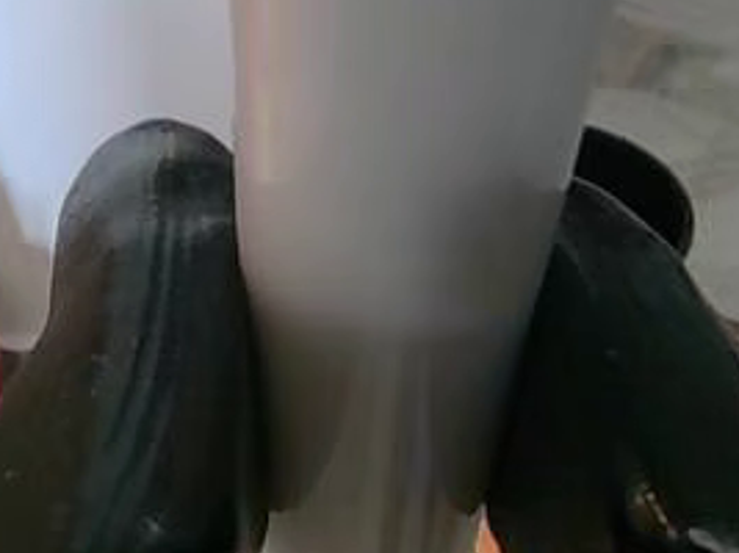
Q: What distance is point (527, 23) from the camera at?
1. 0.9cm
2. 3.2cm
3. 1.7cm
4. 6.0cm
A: 4.
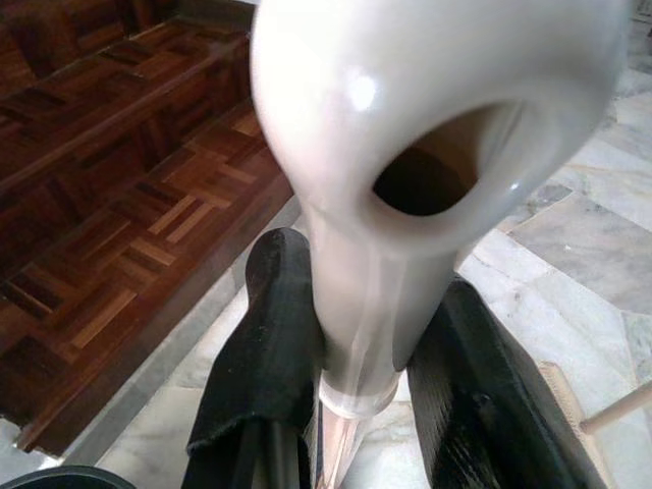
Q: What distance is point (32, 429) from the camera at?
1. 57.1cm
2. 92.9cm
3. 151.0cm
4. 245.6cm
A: 1.
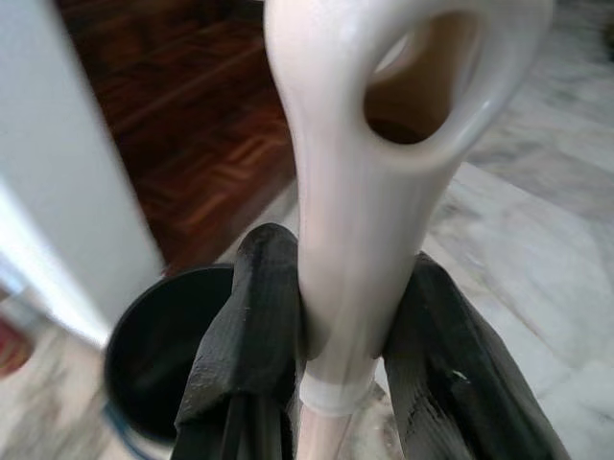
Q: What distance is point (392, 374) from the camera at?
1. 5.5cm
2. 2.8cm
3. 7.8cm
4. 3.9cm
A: 3.
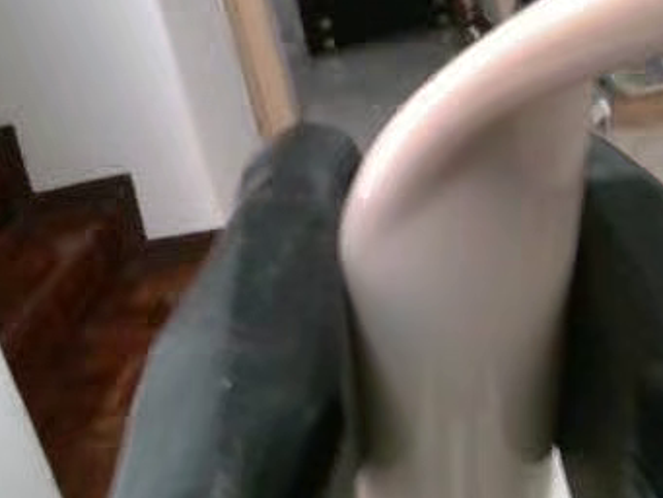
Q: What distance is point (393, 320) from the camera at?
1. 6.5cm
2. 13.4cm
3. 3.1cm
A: 1.
